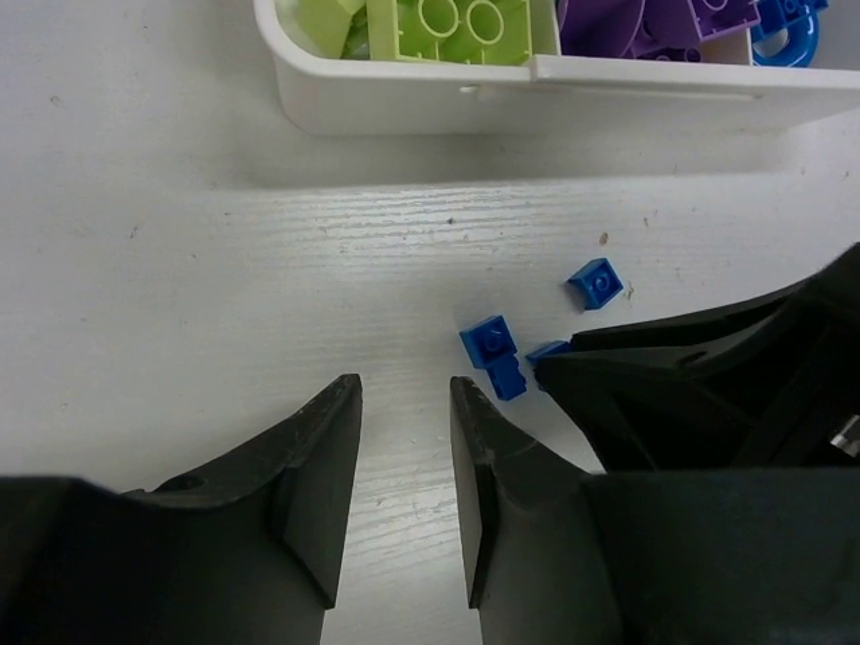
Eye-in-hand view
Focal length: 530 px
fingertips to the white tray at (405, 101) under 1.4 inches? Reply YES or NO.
NO

